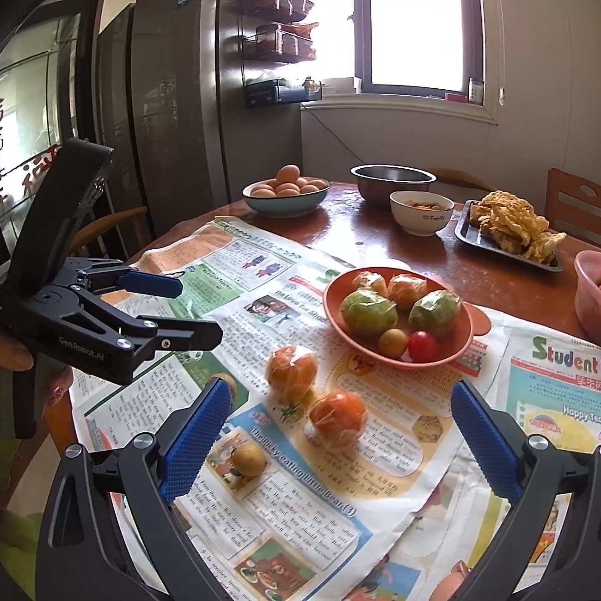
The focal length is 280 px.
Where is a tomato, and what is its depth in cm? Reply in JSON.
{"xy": [421, 343], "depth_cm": 23.1}
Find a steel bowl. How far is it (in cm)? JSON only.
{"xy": [378, 182], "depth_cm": 51.7}
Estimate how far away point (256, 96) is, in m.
0.762
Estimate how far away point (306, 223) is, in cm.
51.4
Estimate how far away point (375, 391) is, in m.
0.225
